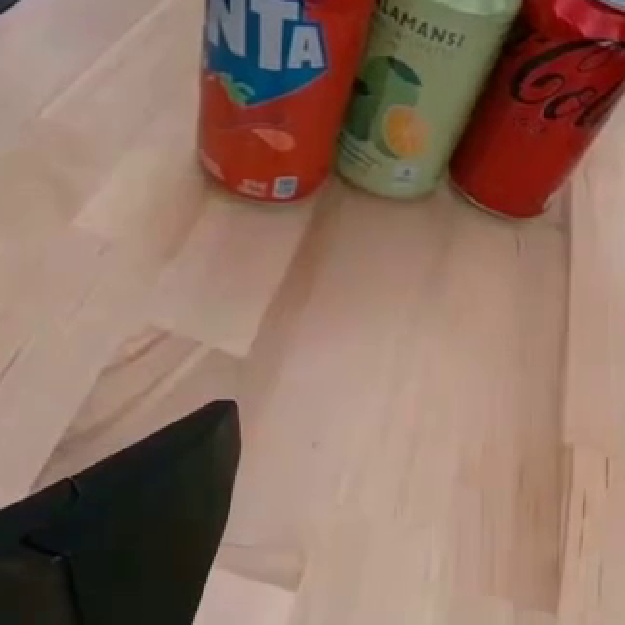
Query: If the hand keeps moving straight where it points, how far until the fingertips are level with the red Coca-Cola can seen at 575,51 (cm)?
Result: 19.6 centimeters
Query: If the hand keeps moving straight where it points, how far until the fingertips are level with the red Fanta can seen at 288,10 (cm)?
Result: 15.2 centimeters
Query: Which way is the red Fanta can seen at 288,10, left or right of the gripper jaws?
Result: left
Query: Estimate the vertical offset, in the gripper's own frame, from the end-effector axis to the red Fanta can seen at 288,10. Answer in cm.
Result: up: 8.0 centimeters
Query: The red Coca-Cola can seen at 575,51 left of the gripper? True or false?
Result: false
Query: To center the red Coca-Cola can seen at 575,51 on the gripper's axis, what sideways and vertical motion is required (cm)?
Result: right: 7.1 centimeters; up: 6.8 centimeters
